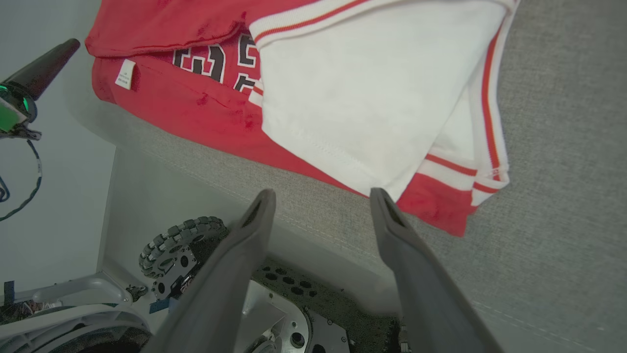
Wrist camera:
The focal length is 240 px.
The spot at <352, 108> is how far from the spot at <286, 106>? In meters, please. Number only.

0.042

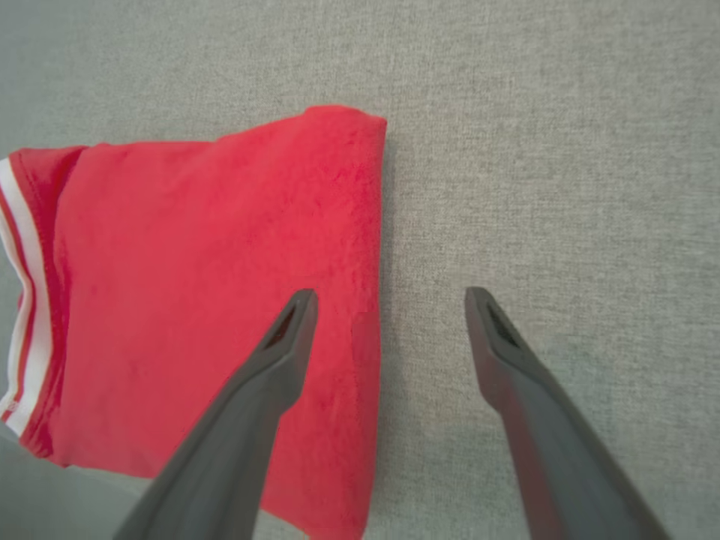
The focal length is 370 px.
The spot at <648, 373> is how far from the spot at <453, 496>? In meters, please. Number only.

0.088

